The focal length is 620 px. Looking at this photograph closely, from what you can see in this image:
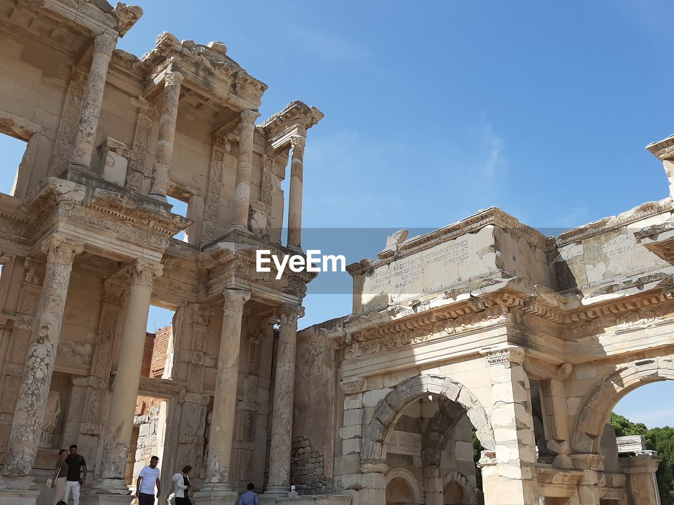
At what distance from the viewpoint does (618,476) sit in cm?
1320

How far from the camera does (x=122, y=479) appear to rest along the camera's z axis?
11.8m

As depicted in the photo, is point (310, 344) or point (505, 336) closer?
point (505, 336)

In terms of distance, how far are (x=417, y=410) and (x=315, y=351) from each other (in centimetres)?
302

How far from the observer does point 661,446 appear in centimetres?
4511

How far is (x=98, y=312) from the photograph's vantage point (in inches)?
567

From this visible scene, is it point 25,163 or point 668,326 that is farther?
point 25,163

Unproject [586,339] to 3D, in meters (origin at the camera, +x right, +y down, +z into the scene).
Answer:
(5.01, 1.75, 12.32)

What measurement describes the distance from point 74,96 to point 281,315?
729 centimetres

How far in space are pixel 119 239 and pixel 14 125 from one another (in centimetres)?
381

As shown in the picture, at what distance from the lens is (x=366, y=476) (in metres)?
13.6

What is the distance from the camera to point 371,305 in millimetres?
15162

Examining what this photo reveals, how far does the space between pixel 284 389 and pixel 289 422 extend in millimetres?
779

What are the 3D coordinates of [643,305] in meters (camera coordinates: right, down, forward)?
(5.72, 0.98, 11.44)

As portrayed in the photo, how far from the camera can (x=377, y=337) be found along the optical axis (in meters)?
14.3

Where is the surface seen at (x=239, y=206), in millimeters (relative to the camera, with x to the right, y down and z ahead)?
(-2459, -1151, 15762)

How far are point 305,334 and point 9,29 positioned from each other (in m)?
9.99

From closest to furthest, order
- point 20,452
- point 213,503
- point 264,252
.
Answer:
point 20,452, point 213,503, point 264,252

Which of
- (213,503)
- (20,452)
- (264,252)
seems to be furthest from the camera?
(264,252)

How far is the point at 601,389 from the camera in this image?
11.9 metres

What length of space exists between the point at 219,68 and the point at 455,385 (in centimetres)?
1022

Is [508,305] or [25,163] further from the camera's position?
[25,163]

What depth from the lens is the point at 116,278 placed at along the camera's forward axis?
14318 mm
